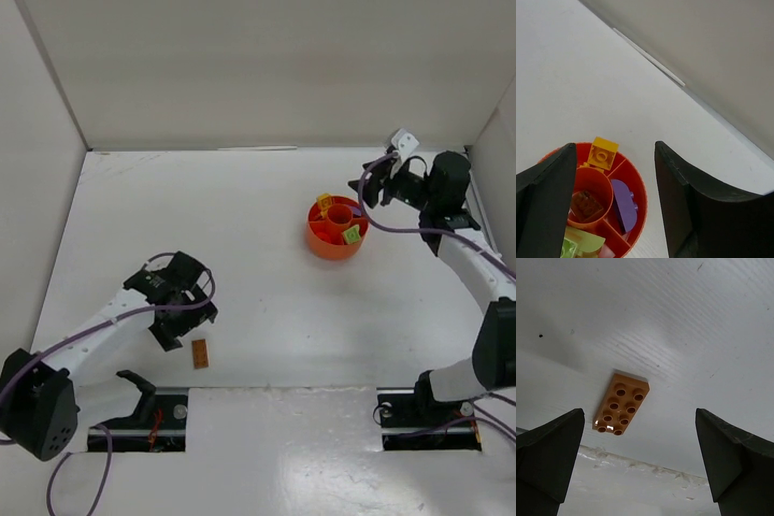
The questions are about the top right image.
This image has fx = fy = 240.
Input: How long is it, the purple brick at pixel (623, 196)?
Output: Around 0.06 m
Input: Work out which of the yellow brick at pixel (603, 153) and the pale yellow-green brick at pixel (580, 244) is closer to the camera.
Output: The pale yellow-green brick
